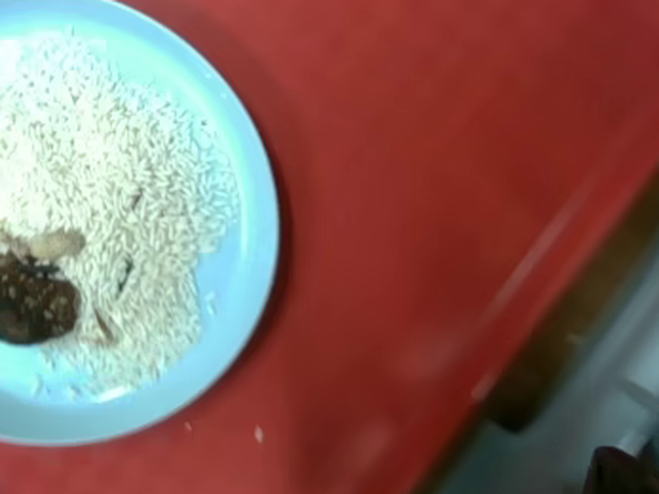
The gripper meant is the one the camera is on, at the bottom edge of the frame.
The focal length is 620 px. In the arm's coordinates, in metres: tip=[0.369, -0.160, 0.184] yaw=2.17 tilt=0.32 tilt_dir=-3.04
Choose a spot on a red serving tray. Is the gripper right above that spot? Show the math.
Red serving tray: at (479, 145)
Where the gripper would land: (226, 263)
Error right in the picture ≈ 0.117 m
Error up in the picture ≈ 0.052 m
Picture right, in the arm's axes = (cos(yaw), sin(yaw)) = (cos(2.17), sin(2.17)) = (-0.564, 0.826)
Picture up, in the arm's axes = (-sin(yaw), cos(yaw)) = (-0.826, -0.564)
Move = error right * picture right + error up * picture up = 0.117 * (-0.564, 0.826) + 0.052 * (-0.826, -0.564) = (-0.109, 0.067) m
Target = tip + move = (0.369, -0.160) + (-0.109, 0.067) = (0.260, -0.093) m
Length of the move = sqrt((-0.109)^2 + 0.067^2) = 0.128 m
Lined up (within 0.02 m)? 0.128 >= 0.02, so no
